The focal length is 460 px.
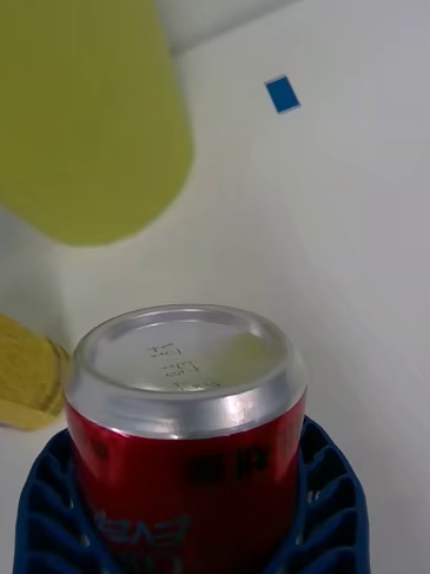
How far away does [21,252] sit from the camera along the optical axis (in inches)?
14.31

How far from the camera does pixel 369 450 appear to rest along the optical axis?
255 millimetres

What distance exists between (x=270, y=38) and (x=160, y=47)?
145 mm

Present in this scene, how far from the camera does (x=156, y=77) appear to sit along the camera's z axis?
28.8cm

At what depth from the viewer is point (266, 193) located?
333mm

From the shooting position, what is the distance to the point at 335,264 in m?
0.300

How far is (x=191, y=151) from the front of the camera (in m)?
0.361

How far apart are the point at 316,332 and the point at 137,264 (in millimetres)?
135

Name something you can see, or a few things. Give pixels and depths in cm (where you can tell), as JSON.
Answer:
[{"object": "light green bin", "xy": [40, 71], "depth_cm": 21.1}, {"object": "can", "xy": [189, 447]}]

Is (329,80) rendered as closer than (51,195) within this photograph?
No

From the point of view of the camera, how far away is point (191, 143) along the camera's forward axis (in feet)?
1.183

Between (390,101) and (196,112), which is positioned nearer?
(390,101)

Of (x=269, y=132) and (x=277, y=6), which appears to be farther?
(x=277, y=6)

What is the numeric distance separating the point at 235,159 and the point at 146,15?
0.122 meters

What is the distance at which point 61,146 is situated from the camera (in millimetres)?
256

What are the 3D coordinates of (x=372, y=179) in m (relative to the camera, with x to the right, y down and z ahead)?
(0.108, -0.074, 0.318)

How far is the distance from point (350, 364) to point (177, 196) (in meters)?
0.174

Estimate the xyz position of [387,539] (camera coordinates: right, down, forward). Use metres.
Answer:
(0.086, 0.126, 0.238)
